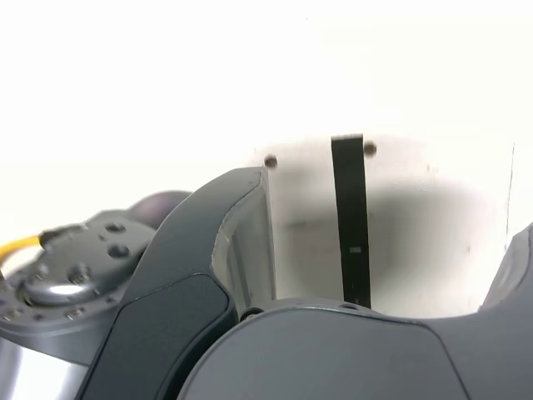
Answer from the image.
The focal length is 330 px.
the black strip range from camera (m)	0.212
